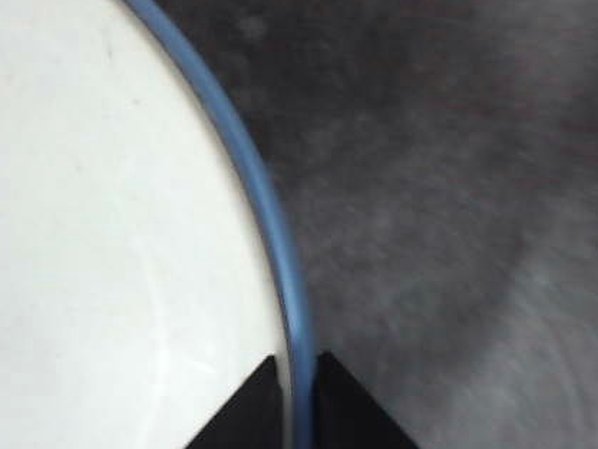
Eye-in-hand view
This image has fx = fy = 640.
1. I need to know: is the surface at (x=116, y=96) over 8 inches from the camera?
[A] Yes [B] No
[B]
2. Work out how far the surface at (x=527, y=264) is from the camera's viewpoint.
[A] 6.5 inches [B] 10.2 inches
[A]
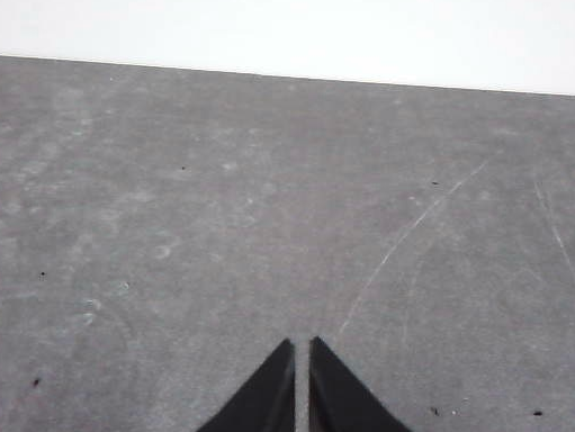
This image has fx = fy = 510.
3. I need to know: is the surface at (x=197, y=408) over 5 inches from the camera?
[A] Yes [B] No
[A]
4. Work out how far the surface at (x=42, y=234) is from the camera's viewpoint.
[A] 20.0 inches [B] 41.1 inches [C] 28.7 inches [D] 13.9 inches
[D]
